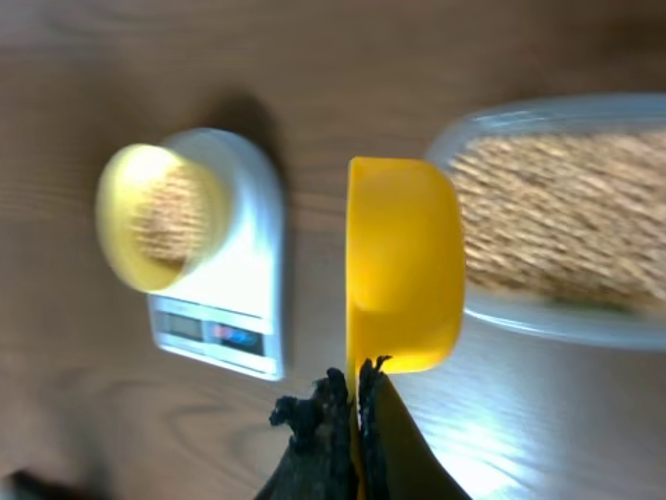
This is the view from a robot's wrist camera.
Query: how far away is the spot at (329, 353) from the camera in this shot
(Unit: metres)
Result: 0.390 metres.
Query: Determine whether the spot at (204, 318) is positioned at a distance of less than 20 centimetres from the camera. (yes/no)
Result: No.
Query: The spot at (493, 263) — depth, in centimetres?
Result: 26.2 centimetres.
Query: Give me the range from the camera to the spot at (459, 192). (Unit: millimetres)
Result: 264 millimetres.
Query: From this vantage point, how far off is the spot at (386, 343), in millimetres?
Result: 109 millimetres.
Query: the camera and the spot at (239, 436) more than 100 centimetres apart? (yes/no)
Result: No.
